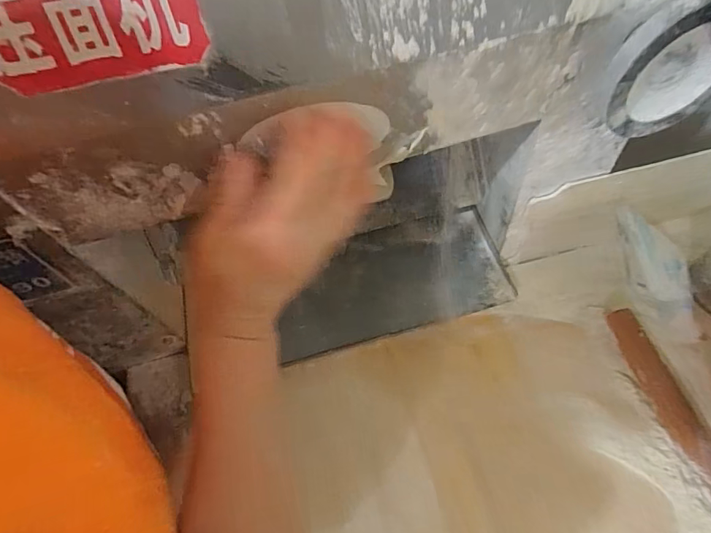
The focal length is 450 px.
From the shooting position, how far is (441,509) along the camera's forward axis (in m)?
0.41

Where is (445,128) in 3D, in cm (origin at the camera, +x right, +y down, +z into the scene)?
(6.6, -10.1, 32.4)

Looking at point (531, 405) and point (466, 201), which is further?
point (466, 201)

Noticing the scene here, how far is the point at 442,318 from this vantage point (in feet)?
1.66

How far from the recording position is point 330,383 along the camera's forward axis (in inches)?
19.01

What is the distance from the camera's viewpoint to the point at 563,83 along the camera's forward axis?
31.6 centimetres

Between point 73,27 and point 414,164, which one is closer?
point 73,27

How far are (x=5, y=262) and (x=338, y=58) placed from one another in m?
0.27

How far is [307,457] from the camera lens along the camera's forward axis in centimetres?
44.6

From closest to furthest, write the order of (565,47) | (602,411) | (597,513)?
(565,47) → (597,513) → (602,411)

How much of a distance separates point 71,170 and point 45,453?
6.26 inches

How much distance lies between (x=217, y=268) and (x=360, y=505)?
27.9cm

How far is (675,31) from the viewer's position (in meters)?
0.24

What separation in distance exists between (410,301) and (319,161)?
27.4cm

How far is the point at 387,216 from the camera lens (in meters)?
0.53

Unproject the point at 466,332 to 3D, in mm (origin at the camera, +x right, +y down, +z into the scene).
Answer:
(125, 74, 496)

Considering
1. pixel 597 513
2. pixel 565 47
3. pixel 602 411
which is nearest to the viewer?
pixel 565 47

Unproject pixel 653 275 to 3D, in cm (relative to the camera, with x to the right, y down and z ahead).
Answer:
(29.8, 0.9, 43.2)

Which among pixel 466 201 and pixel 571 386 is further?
pixel 466 201

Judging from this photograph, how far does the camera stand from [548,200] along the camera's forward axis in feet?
1.45

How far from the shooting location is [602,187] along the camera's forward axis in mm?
439

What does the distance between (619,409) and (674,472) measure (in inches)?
2.67

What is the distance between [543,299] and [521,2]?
0.33 meters
